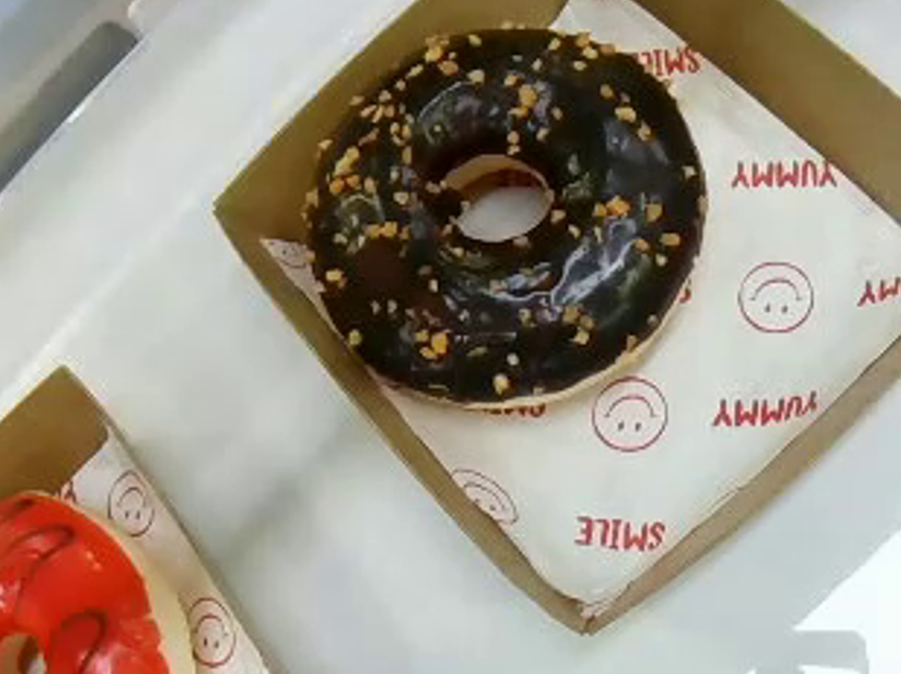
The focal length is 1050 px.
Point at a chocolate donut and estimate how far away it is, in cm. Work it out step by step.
Location: (462, 319)
Edges: (312, 248), (701, 183)
Span in pixels = √((701 − 312)² + (248 − 183)²) = 394 px
Physical span ≈ 9.1 cm
Distance = focal length × physical span ÷ span in pixels = 1050 × 9.1 ÷ 394 = 24.3 cm
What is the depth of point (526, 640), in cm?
24.2
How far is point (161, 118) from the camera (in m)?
0.280
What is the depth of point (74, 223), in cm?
28.2
